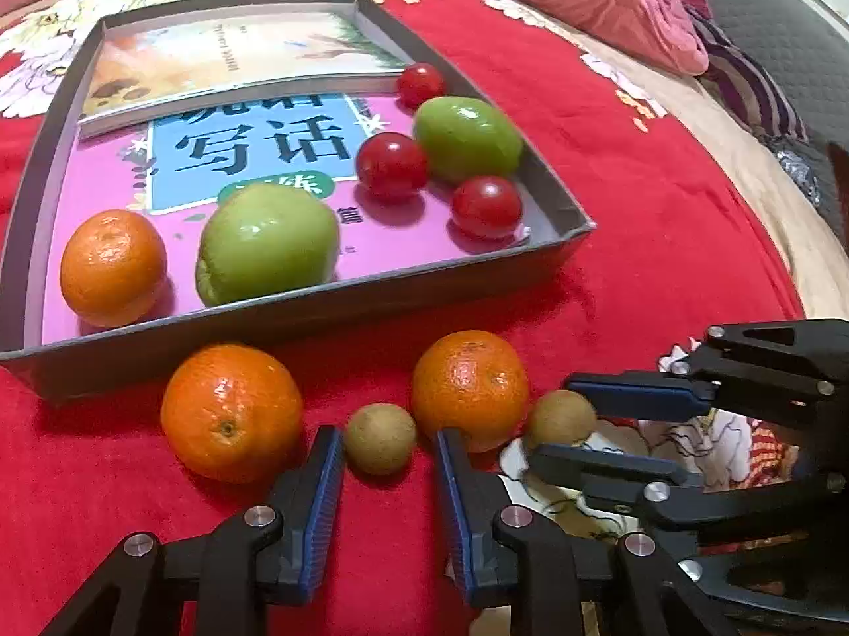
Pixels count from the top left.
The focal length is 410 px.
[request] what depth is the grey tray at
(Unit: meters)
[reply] 0.094
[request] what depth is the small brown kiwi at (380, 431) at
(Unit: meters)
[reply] 0.118
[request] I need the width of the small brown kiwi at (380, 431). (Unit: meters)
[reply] 0.021
